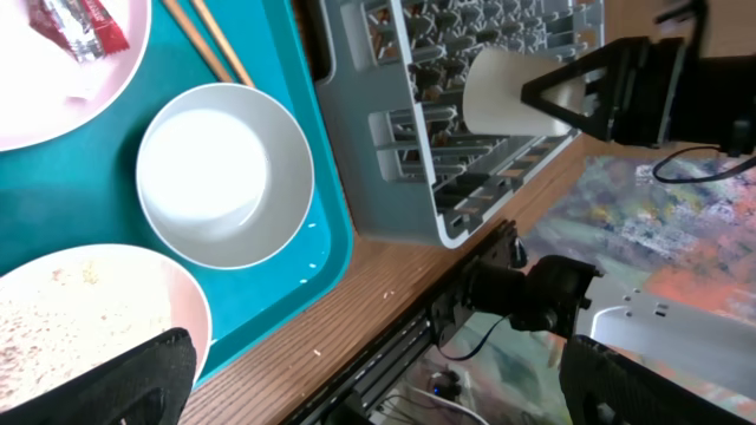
What forward distance along the tool axis separates the fingertips from the bowl at pixel (x=225, y=177)? (Unit: centimeters)
19.7 cm.
Sideways move to line up with the bowl at pixel (x=225, y=177), please. (Unit: centimeters)
Left: 11.5 cm.
